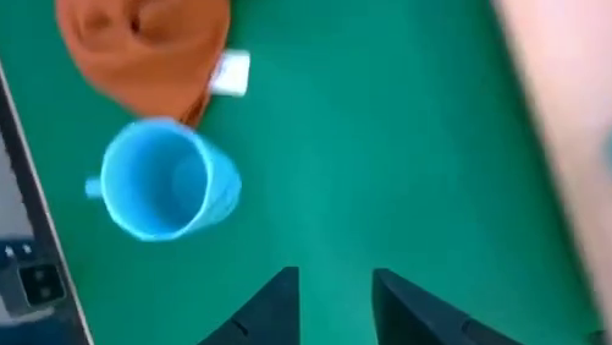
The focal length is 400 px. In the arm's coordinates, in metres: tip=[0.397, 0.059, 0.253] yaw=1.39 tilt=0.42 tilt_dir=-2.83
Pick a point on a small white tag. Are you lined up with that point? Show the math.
Small white tag: at (230, 72)
Going straight down, the gripper lands at: (380, 241)
Gap right in the image ≈ -0.146 m
Gap up in the image ≈ 0.163 m
Image right, in the arm's axes = (cos(yaw), sin(yaw)) = (cos(1.39), sin(1.39)) = (0.180, 0.984)
Image up, in the arm's axes = (-sin(yaw), cos(yaw)) = (-0.984, 0.180)
Move = gap right × image right + gap up × image up = -0.146 × (0.180, 0.984) + 0.163 × (-0.984, 0.180) = (-0.187, -0.114) m
Target = tip + move = (0.397, 0.059) + (-0.187, -0.114) = (0.210, -0.055) m
Length of the move = √((-0.187)² + (-0.114)²) = 0.219 m
Lined up (within 0.02 m)? 0.219 ≥ 0.02, so no
